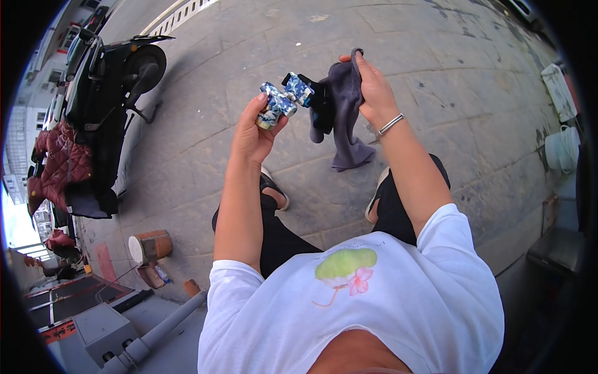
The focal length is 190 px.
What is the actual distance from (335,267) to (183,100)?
1.222 m

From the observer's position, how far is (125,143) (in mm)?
1119

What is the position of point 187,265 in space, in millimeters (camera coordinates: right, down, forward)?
(-682, 479, 978)

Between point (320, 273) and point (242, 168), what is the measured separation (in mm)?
207

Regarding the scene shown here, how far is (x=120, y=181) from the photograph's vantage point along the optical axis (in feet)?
3.626

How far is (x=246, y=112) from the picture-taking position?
0.884 ft

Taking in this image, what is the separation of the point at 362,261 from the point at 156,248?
3.593 ft

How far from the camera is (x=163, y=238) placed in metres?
0.905

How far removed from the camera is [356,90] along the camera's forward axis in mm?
266

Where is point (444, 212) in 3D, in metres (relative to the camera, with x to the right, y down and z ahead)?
(0.239, 0.040, 0.243)

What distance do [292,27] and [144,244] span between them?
58.25 inches

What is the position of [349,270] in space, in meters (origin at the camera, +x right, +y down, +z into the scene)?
(0.082, 0.132, 0.276)

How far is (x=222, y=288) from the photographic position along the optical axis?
0.823ft

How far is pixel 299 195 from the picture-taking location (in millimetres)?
807

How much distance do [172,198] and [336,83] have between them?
108.4 centimetres

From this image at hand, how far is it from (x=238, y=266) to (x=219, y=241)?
0.187 feet

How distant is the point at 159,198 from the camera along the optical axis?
39.07 inches

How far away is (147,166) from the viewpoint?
3.350 ft
